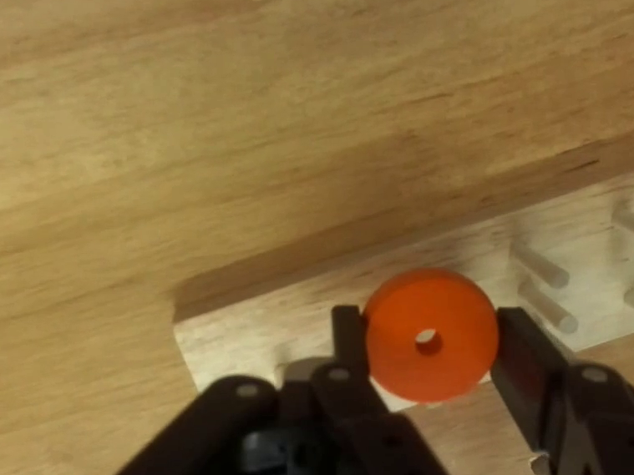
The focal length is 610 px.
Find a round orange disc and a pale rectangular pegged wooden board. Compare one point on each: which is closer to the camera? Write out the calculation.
Round orange disc: at (431, 376), depth ≈ 15.8 cm
Pale rectangular pegged wooden board: at (264, 331), depth ≈ 19.0 cm
Comparison: 15.8 < 19.0
Closer to the camera: round orange disc
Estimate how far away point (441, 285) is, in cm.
15.5
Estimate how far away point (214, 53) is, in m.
0.170
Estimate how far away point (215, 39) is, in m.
0.168
